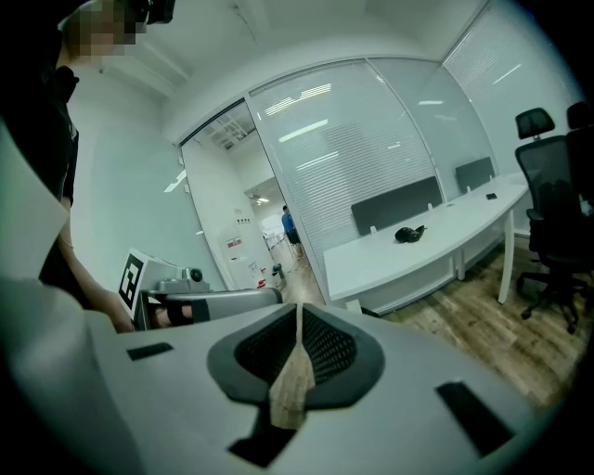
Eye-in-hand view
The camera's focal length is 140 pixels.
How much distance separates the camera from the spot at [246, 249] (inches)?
Around 68.2 inches.

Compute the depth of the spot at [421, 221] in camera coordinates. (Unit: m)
Around 0.702 metres.

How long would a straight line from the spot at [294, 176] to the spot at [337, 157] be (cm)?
Around 33.3 centimetres.

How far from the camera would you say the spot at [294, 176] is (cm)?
Around 94.9 centimetres.

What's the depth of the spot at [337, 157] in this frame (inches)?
Around 34.9 inches.

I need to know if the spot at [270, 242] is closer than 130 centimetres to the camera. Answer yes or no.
No.

